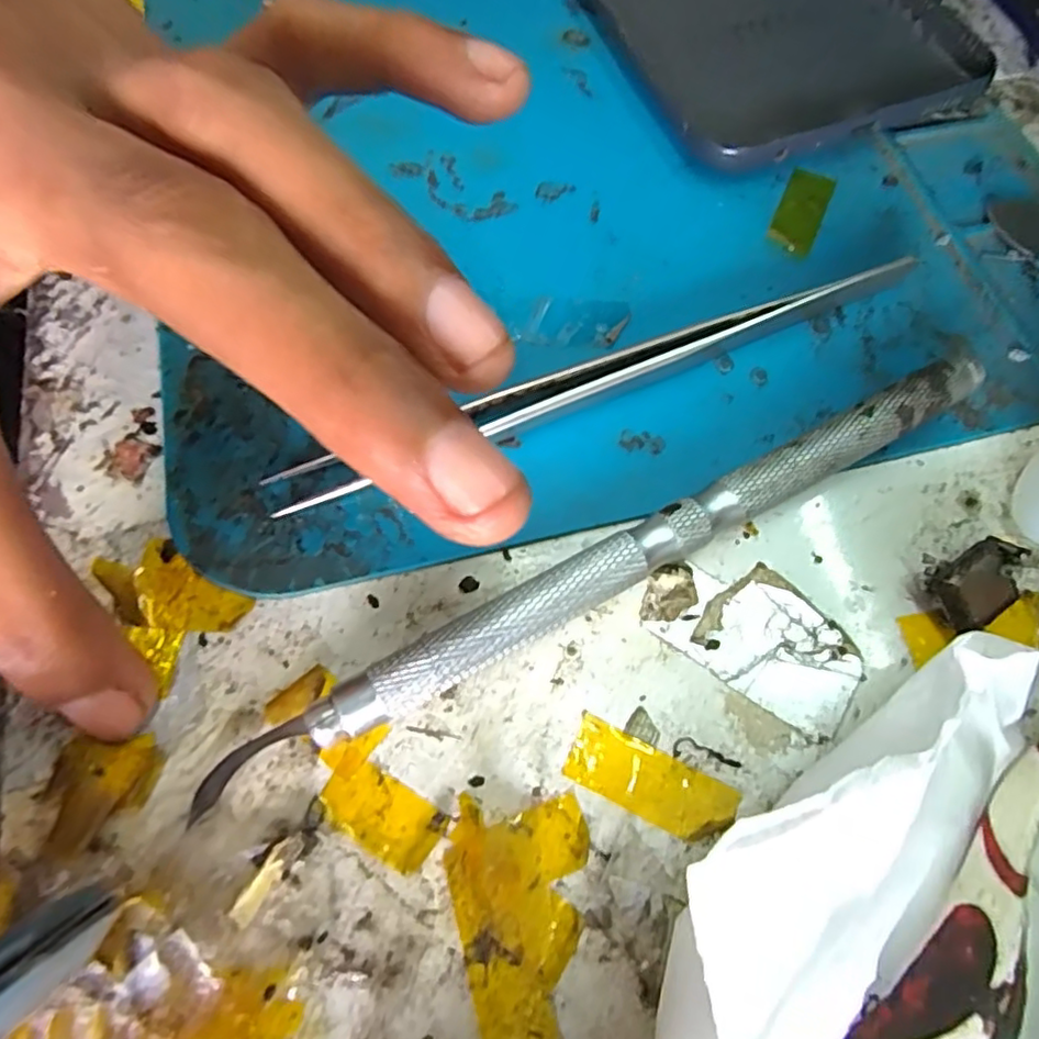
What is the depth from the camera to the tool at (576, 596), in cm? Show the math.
Edges: (191, 799), (976, 364)
Physical size across the line of sight ≈ 14.8 cm
Size in the image = sqrt((976 - 191)^2 + (799 - 364)^2) = 897 px
Focal length ≈ 680 px
Depth = focal length * physical size / size in the image = 680 * 14.8 / 897 = 11.2 cm
